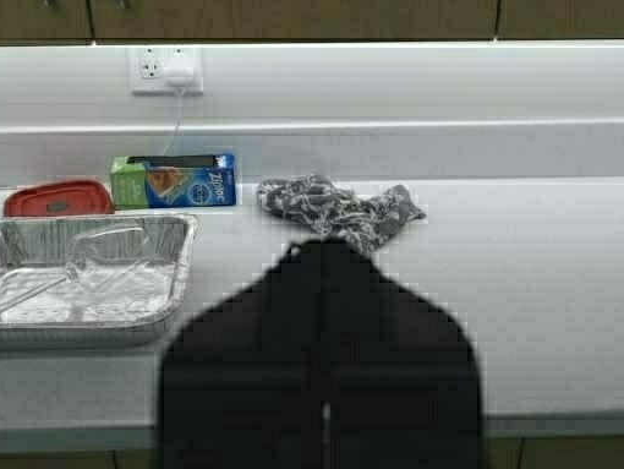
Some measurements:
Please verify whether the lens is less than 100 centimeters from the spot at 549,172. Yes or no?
no
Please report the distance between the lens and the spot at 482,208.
118.5 centimeters
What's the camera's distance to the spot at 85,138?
123.3 centimeters
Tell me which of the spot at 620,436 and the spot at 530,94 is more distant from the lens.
the spot at 530,94
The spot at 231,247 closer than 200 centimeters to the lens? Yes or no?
yes
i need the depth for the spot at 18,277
103.2 centimeters
